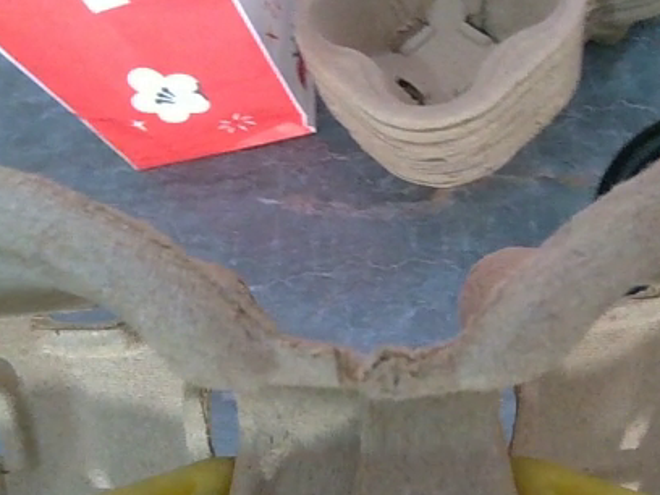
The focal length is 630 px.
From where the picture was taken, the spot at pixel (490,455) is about 0.066 meters away.
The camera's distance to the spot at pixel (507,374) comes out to 0.063 meters.
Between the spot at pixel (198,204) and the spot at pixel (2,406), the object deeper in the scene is the spot at pixel (198,204).
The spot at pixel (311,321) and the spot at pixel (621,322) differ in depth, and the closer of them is the spot at pixel (621,322).
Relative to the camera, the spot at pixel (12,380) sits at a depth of 0.102 meters.
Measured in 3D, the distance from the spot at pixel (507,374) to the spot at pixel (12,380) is 0.078 meters.
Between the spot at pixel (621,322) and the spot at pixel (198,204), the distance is 0.291 meters.
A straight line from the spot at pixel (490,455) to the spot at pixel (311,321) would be 0.243 meters long.
